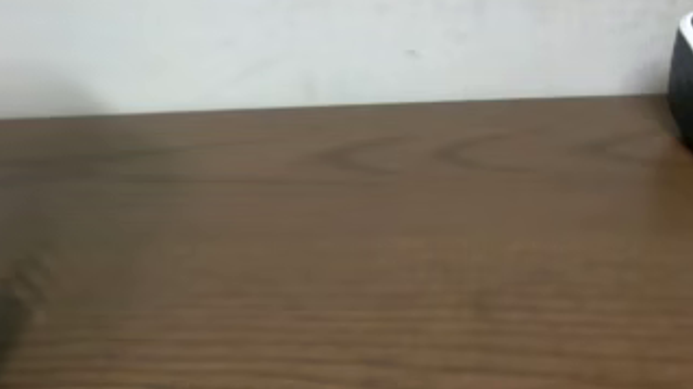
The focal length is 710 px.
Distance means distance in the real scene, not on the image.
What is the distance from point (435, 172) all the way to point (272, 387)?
0.22m

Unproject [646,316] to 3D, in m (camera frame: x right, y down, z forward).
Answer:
(0.156, 0.063, 0.354)

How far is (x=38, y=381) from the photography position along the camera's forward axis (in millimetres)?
350

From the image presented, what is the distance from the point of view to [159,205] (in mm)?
486

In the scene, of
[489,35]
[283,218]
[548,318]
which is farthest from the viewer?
[489,35]

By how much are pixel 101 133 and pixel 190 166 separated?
0.11 metres

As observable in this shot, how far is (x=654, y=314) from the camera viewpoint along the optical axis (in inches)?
14.00

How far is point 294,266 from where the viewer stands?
41.5 centimetres

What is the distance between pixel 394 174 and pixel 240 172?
11.2 centimetres

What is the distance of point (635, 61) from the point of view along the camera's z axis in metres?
0.58

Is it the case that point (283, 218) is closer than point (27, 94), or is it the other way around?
point (283, 218)

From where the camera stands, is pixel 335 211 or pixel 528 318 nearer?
pixel 528 318

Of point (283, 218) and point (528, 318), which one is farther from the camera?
point (283, 218)

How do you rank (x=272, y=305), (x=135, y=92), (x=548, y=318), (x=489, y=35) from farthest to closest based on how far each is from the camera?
(x=135, y=92) → (x=489, y=35) → (x=272, y=305) → (x=548, y=318)

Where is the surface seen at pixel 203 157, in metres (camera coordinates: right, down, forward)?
(-0.107, -0.028, 0.544)

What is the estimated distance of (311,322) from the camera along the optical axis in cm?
37.0

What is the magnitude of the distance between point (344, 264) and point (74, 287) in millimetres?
153

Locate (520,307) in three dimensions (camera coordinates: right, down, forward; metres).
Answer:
(0.092, 0.060, 0.367)

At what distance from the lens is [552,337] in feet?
1.13

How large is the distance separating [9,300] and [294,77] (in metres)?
0.29

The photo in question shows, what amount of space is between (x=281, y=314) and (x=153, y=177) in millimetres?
191

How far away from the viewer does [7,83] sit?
61.9 centimetres

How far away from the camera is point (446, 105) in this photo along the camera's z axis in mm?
598
